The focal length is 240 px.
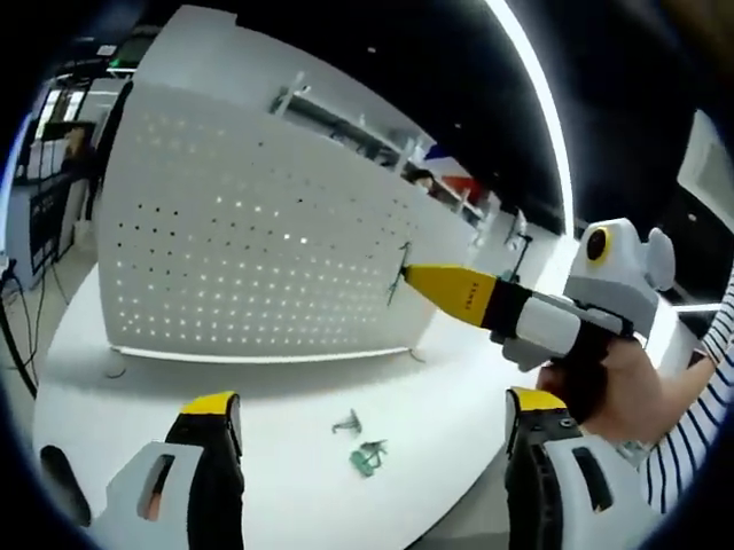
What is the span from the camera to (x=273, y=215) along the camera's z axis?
0.946ft

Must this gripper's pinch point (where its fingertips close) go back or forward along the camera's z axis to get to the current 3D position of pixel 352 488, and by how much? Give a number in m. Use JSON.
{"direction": "forward", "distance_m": 0.107}

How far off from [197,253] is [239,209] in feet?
0.26

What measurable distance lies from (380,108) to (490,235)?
132.75 inches

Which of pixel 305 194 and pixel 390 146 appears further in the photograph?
pixel 390 146

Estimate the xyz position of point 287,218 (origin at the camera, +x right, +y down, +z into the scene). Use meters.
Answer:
(-0.109, -0.082, 0.301)

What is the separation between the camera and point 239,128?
0.21 m

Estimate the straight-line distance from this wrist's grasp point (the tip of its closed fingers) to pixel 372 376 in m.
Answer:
0.39

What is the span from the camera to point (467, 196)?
11.642 feet

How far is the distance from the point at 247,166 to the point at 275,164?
0.04m

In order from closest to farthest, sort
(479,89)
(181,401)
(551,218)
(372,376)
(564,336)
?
(564,336), (181,401), (372,376), (479,89), (551,218)

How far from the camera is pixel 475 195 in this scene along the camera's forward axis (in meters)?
4.00

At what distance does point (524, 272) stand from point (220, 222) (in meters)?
5.20

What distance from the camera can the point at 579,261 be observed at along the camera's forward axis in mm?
133

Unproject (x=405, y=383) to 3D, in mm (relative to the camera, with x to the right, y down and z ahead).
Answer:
(78, 228, 505)

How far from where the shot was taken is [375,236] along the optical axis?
0.40m

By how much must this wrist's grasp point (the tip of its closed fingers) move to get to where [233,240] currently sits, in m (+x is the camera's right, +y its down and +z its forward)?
(-0.171, -0.102, 0.147)

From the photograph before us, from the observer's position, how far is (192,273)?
10.03 inches

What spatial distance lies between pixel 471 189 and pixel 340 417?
14.603 ft

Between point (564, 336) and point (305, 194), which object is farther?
point (305, 194)

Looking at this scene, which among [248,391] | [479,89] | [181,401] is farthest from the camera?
[479,89]

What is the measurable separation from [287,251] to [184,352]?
237 millimetres

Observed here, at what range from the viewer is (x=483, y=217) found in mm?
4203

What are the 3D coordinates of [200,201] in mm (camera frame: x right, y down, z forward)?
(-199, -93, 223)

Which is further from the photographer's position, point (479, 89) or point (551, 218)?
point (551, 218)

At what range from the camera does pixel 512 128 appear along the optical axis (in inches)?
92.44

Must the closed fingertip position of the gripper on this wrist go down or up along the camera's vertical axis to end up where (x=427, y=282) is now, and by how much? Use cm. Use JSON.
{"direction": "up", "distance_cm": 5.0}
